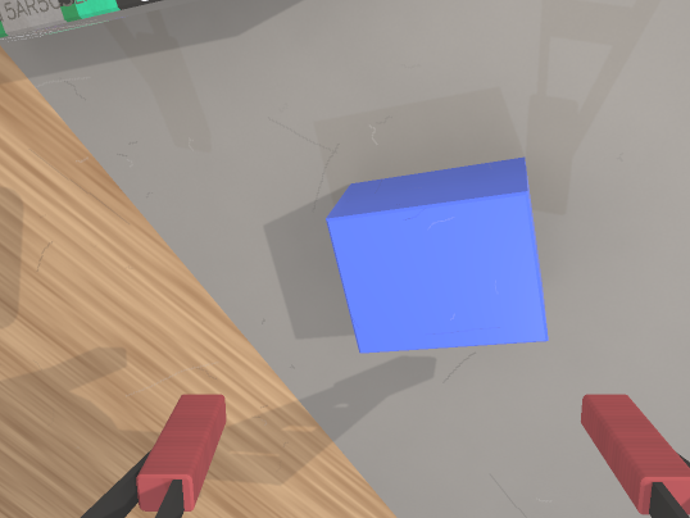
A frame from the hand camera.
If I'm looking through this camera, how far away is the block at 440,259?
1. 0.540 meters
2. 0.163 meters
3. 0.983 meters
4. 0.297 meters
2. 0.163 meters
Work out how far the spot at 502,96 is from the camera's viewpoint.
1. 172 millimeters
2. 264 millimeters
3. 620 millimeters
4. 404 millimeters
1. 172 millimeters
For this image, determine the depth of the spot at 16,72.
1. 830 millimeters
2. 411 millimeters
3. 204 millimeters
3. 204 millimeters
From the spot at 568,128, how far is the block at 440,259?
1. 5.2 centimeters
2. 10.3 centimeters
1. 5.2 centimeters
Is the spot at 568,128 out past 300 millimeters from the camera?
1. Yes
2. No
2. No
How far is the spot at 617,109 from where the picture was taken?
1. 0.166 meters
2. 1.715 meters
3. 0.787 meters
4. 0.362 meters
1. 0.166 meters
